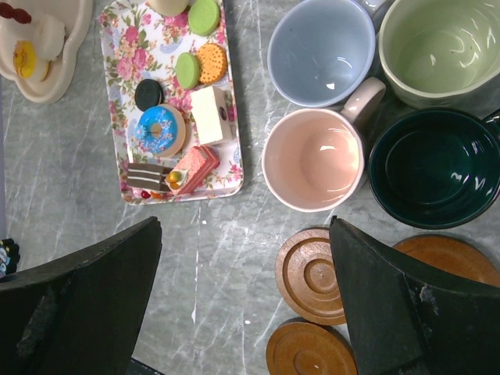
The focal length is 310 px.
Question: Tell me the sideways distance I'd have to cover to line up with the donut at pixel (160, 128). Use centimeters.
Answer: left by 11.9 cm

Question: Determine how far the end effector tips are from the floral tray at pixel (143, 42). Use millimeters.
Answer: 398 mm

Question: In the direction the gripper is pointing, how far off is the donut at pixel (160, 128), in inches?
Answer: 8.9 in

